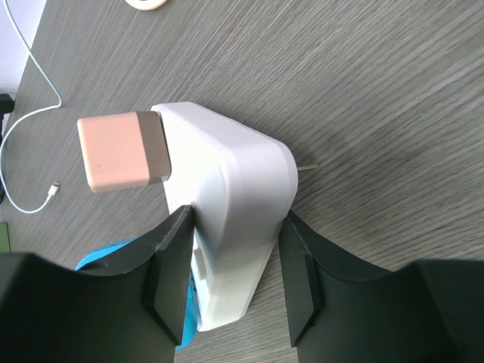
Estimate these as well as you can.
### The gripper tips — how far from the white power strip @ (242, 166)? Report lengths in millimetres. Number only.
46

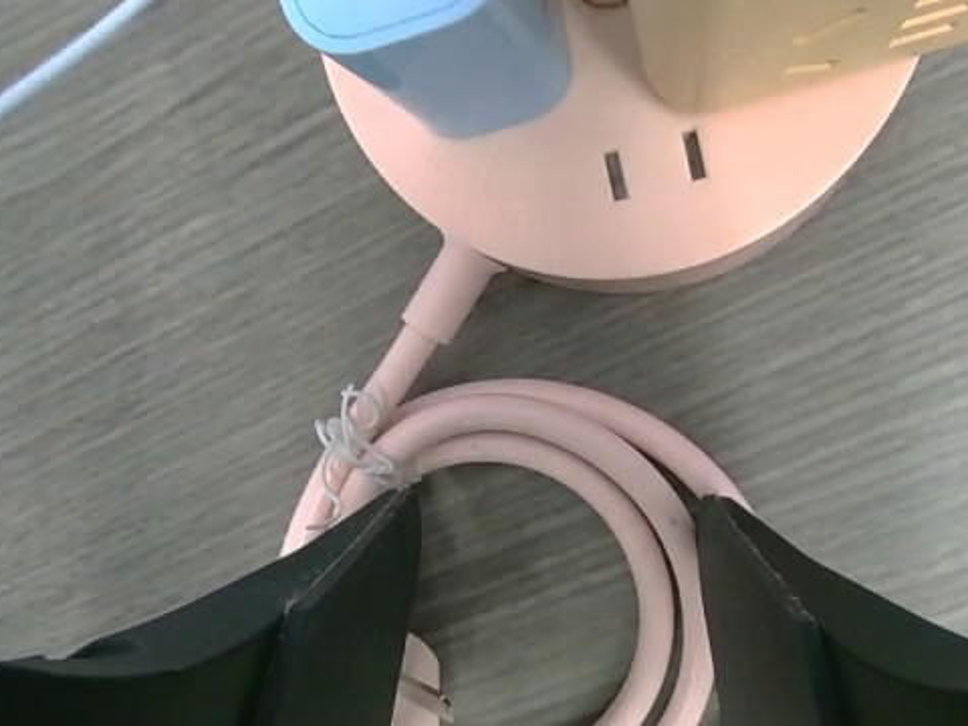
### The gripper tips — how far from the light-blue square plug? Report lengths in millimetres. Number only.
88

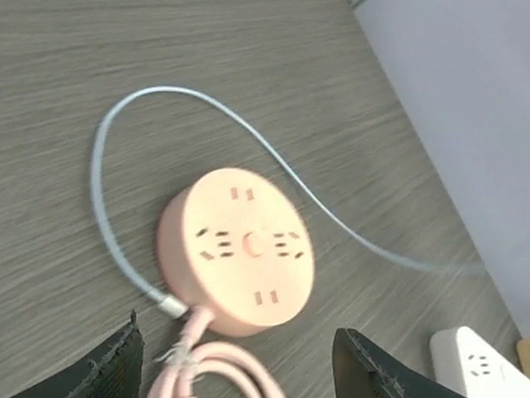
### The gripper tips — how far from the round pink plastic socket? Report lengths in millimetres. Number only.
155

